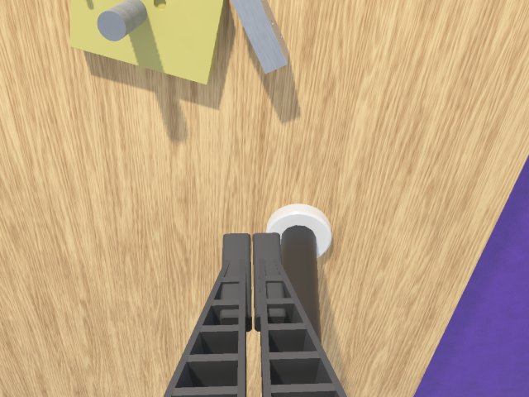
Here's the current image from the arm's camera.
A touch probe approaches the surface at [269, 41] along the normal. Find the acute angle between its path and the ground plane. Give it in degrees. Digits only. 90
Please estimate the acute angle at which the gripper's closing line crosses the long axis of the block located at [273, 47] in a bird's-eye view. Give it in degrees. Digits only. 65
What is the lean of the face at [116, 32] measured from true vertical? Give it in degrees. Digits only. 90
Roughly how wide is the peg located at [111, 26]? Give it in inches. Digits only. 1.0
